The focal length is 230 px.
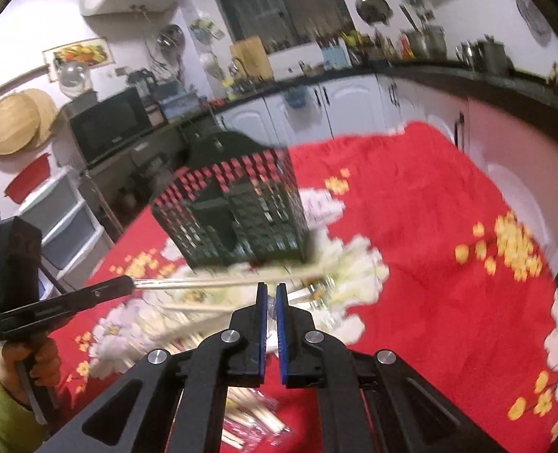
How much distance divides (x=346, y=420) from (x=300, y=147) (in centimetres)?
59.4

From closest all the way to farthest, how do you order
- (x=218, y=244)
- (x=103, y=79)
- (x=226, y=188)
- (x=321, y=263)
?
(x=321, y=263), (x=218, y=244), (x=226, y=188), (x=103, y=79)

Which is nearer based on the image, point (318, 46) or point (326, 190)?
point (326, 190)

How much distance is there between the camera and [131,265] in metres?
0.39

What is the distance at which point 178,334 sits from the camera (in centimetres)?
22.9

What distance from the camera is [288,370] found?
64 millimetres

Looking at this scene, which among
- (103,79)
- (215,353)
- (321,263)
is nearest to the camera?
(215,353)

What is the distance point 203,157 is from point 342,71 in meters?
1.47

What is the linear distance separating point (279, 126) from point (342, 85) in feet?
1.85

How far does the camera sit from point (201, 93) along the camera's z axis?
5.906ft

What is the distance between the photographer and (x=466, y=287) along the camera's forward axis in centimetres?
16.1

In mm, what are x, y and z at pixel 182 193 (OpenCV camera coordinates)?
(-140, -49, 319)

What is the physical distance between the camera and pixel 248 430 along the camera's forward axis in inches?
5.08

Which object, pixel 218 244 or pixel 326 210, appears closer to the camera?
pixel 218 244

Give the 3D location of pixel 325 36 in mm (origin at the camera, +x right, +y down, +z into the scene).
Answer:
(424, -1680, 1520)

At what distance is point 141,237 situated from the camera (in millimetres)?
467

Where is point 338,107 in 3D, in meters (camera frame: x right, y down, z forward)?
(0.418, -0.830, 1.434)

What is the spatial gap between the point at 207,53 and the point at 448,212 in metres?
2.31

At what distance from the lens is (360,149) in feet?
1.48

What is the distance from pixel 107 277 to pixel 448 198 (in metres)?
0.62

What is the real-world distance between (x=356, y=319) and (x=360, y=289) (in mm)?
32

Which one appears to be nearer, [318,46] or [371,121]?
[371,121]

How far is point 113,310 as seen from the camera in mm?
290
